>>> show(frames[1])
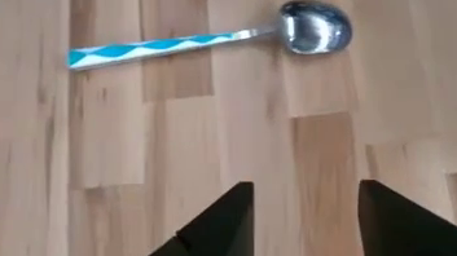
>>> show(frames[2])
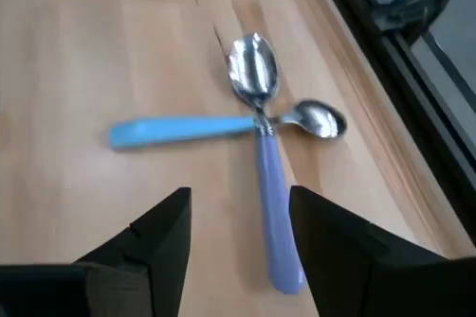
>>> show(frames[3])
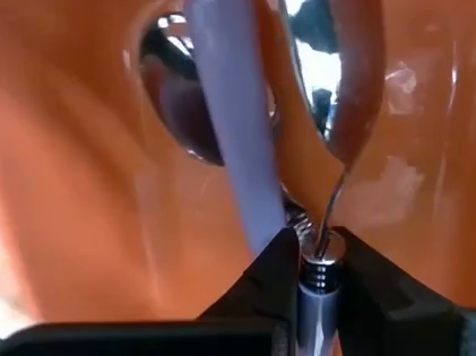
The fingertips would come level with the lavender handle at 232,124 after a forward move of 0.013 meters.
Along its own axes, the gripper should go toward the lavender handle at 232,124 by 0.024 meters left and 0.033 meters up.
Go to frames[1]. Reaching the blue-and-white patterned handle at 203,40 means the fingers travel 0.051 meters left, 0.014 meters up and 0.167 meters forward.
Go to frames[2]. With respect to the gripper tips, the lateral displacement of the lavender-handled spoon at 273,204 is 0.022 meters right.
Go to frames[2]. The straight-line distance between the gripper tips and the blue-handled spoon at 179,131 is 0.083 meters.
